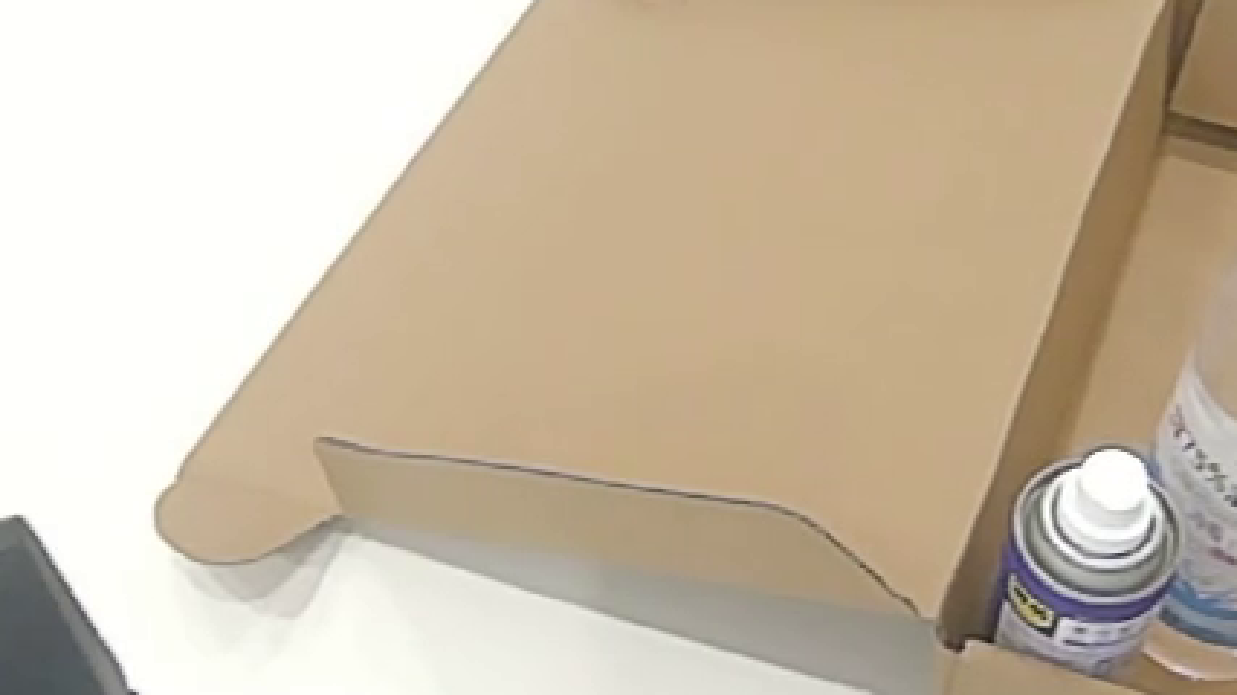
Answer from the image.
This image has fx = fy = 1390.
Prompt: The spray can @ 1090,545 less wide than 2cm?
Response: no

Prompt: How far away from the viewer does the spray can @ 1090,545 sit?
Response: 340mm

